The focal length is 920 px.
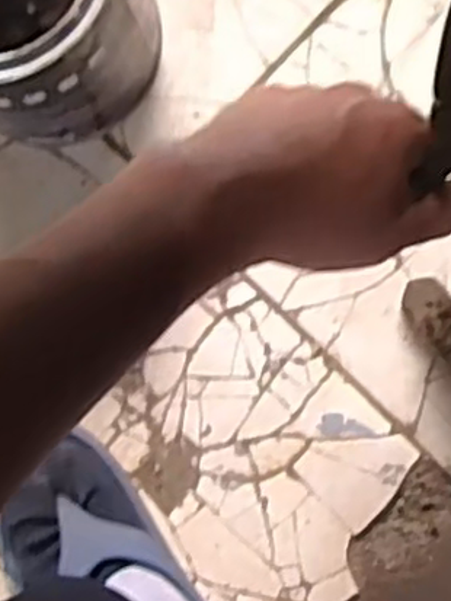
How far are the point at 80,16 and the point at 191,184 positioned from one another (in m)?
0.249

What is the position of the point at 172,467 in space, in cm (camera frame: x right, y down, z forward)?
(-3.7, 11.8, 63.9)

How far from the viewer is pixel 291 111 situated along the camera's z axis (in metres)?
0.347

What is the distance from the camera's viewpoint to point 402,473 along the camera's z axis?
62.7 cm

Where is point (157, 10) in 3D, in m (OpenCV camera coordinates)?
(-0.046, -0.198, 0.664)

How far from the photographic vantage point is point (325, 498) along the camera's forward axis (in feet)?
2.060

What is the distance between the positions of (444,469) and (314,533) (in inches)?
3.93

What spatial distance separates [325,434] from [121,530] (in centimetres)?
15.4

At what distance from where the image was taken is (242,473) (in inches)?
25.01

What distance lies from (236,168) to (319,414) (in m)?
0.350

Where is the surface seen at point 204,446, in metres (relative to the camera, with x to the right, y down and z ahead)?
(-0.015, 0.102, 0.639)

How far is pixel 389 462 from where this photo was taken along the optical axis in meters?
0.628

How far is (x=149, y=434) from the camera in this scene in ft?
2.114

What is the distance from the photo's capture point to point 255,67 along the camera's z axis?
2.163 feet

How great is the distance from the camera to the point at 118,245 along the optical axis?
11.00 inches

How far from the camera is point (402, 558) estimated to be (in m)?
0.630
